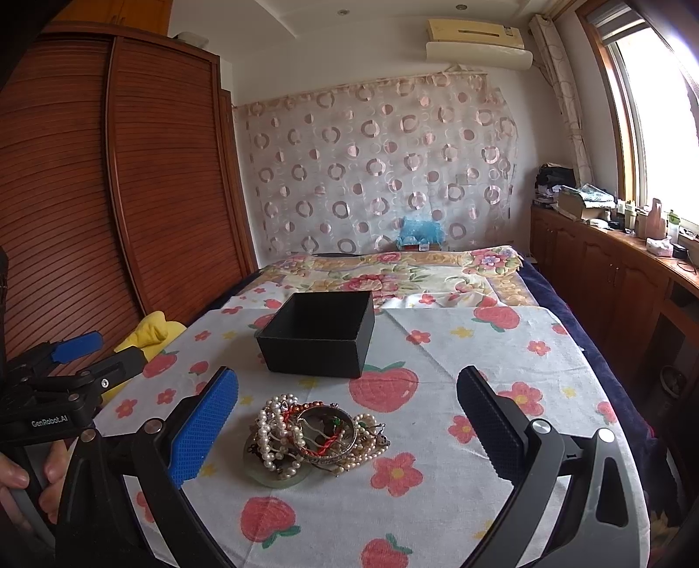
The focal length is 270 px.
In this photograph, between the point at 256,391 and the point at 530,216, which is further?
the point at 530,216

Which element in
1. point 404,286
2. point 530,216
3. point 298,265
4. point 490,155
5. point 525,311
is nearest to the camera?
point 525,311

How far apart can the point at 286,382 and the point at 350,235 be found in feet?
6.626

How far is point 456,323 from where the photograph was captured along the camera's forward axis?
0.387 meters

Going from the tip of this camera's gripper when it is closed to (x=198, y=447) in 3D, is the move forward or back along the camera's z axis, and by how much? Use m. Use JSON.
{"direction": "back", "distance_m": 0.060}

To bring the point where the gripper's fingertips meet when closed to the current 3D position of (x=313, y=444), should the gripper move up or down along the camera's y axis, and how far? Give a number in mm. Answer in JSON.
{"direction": "down", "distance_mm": 100}

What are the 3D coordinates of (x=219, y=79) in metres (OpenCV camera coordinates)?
(-0.732, -1.221, 1.027)

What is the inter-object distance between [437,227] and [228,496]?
2.108m

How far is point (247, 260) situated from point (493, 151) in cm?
196.5

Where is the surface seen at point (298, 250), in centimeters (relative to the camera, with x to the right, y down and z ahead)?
(-45.1, -39.9, 239.1)

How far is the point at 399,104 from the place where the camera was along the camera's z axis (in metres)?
1.697

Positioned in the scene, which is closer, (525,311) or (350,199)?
(525,311)

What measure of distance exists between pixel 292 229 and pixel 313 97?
120.0cm

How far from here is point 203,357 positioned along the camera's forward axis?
38.8 cm

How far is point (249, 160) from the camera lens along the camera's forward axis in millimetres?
2099

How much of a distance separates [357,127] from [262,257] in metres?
1.467

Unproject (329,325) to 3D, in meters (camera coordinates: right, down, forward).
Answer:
(-0.031, 0.049, 0.428)

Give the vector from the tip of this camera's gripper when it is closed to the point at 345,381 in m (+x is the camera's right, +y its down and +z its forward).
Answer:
(-0.004, 0.068, 0.183)

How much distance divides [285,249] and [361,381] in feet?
7.365

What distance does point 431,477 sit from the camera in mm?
182

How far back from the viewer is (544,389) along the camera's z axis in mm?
232

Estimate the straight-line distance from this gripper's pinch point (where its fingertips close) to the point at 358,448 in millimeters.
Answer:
134

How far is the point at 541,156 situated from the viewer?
1.574 meters

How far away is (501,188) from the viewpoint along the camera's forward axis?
5.834ft

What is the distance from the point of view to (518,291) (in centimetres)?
98.5

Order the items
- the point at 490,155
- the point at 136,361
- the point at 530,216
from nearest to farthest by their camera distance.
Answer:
the point at 136,361, the point at 490,155, the point at 530,216

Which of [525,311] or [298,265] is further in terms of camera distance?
[298,265]
